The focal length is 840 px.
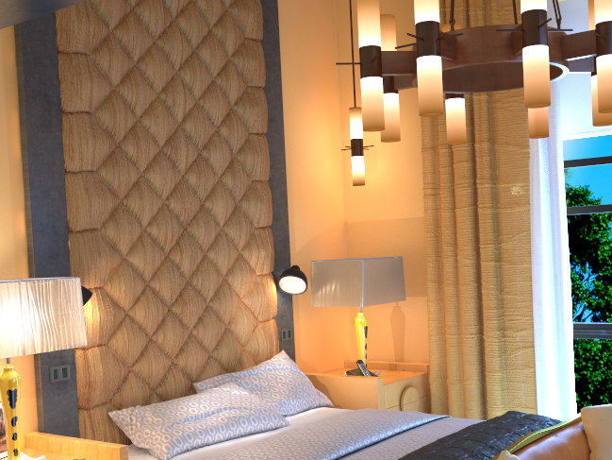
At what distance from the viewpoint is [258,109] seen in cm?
527

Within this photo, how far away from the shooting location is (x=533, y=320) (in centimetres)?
505

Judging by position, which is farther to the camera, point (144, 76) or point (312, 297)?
point (312, 297)

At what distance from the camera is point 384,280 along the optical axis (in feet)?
17.6

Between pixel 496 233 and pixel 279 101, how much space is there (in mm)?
1644

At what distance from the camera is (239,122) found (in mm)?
5155

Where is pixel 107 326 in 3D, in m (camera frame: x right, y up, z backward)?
(-1.00, -0.49, -4.29)

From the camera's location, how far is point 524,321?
200 inches

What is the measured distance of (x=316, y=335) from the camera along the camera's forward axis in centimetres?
578

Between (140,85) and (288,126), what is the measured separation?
4.39 ft

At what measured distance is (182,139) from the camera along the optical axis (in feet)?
15.7

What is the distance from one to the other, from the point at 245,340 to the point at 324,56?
85.9 inches

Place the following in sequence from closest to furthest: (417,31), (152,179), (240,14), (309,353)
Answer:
(417,31) → (152,179) → (240,14) → (309,353)

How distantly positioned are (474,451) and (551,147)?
7.33ft

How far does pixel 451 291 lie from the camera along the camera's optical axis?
17.4 ft

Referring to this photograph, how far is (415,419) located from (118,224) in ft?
6.08

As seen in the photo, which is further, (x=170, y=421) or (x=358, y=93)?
(x=358, y=93)

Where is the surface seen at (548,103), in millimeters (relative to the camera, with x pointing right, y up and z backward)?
(821, 428, -2817)

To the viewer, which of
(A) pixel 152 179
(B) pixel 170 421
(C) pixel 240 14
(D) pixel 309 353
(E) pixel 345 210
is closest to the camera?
(B) pixel 170 421

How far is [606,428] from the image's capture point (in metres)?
3.81

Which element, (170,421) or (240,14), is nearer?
(170,421)

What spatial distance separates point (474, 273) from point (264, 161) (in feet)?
4.92

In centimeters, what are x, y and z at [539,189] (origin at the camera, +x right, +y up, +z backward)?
(141, 25, -501)
